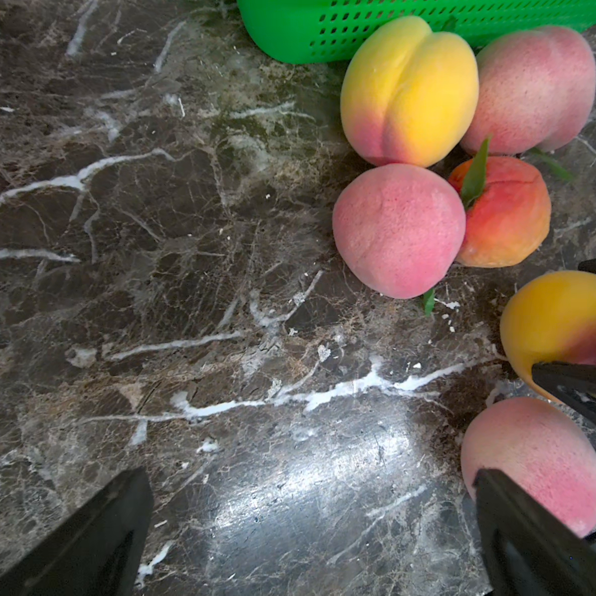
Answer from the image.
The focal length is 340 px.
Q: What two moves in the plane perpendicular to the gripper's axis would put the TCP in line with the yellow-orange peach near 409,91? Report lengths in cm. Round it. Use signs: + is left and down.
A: [-6, -10]
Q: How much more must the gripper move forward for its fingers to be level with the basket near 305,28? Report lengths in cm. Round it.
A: 19
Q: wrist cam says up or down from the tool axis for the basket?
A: up
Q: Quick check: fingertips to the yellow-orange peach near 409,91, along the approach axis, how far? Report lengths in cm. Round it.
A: 15
